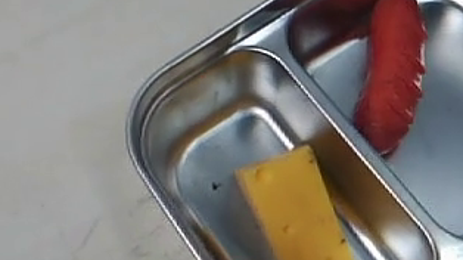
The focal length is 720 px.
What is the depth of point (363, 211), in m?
0.35
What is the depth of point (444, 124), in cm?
37.4
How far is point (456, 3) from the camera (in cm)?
40.0
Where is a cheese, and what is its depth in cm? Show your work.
Location: (283, 186)
Edges: (266, 236), (333, 210)
Apparent size = sqrt((333 - 266)^2 + (236 - 210)^2) = 72 px
True size: about 3.4 cm
Distance = focal length * true size / apparent size = 720 * 3.4 / 72 = 34.0 cm
